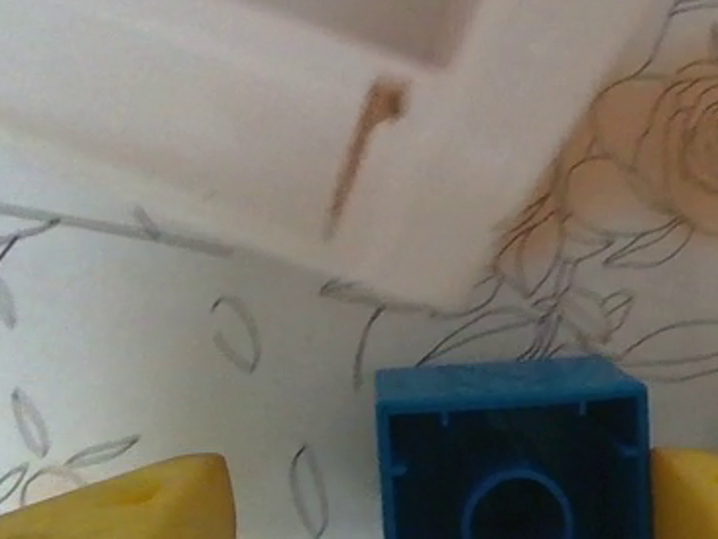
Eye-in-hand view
If you measured straight from the blue lego near column 512, row 512 to point column 199, row 305 with a ruler, what would you get? Use cm. Answer in a sentence.
Taking depth into account, the blue lego near column 512, row 512 and point column 199, row 305 are 5.1 centimetres apart.
checking depth order, point column 449, row 250 or point column 488, row 268 nearer the camera? Answer in a sentence.
For point column 449, row 250 versus point column 488, row 268, closer to the camera is point column 449, row 250.
Is it more than 6 centimetres from the camera to the blue lego near column 512, row 512?
Yes
In three-dimensional space, how far apart are point column 449, row 250 and point column 396, row 0? Use cm. Answer in a sentence.
From point column 449, row 250 to point column 396, row 0 it is 4.9 centimetres.
What distance separates point column 16, row 136 from the camera? Use cm. Answer in a sentence.
The camera is separated from point column 16, row 136 by 7.8 centimetres.
